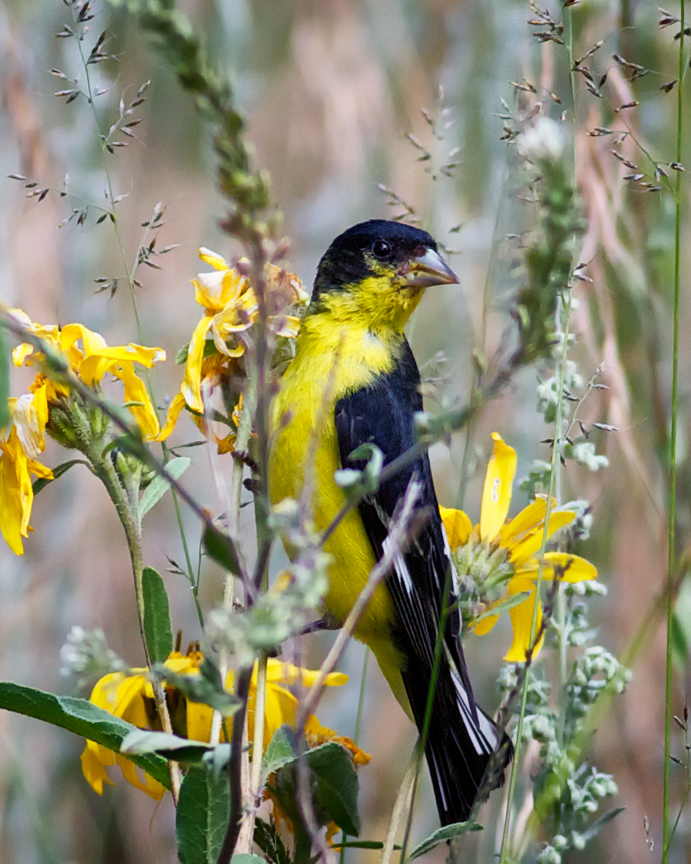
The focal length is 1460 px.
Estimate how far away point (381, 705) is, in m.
0.386
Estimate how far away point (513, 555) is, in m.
0.203
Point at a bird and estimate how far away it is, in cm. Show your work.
Position in the image: (381, 413)
Endpoints: (333, 241), (445, 824)
Size in the image = sqrt((445 - 333)^2 + (824 - 241)^2) = 594 px
Actual size ≈ 11.3 cm
Distance from the camera = focal length * actual size / size in the image = 1460 * 11.3 / 594 = 27.8 cm
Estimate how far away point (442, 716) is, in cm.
25.0
